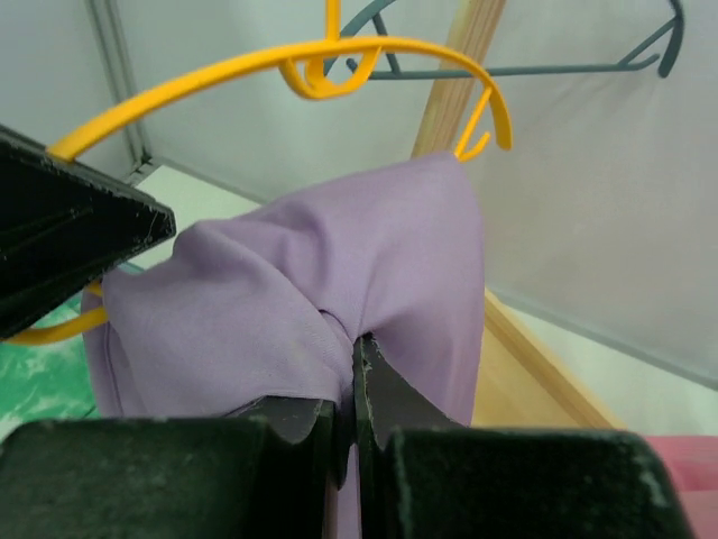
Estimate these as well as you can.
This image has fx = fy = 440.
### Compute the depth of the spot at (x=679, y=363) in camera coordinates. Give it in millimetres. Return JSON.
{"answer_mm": 728}

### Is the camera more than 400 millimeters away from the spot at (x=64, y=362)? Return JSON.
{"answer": true}

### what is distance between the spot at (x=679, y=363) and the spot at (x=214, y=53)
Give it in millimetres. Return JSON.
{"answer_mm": 897}

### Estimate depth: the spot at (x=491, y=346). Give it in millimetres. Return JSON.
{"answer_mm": 680}

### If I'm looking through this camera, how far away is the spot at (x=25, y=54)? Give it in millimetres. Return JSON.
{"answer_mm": 592}

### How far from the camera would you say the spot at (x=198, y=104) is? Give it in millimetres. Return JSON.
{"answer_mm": 734}

